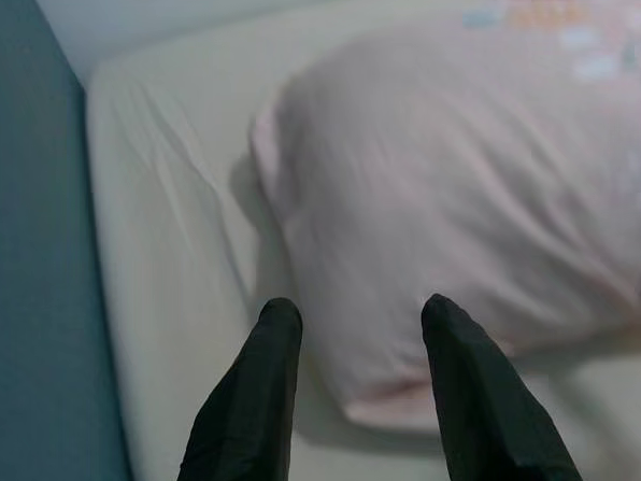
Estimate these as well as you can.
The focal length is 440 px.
[INFO] the point at (398, 82) distance from lens: 12in.
[INFO] sensor-to-point at (411, 110) distance: 11in.
[INFO] the point at (59, 351)–the point at (79, 173) distance: 11in.
[INFO] excess range of the point at (229, 177) relative to the point at (441, 186): 10in.
[INFO] sensor-to-point at (59, 351) distance: 12in.
[INFO] the point at (79, 173) range from camera: 20in.
[INFO] camera range to the point at (537, 225): 9in.
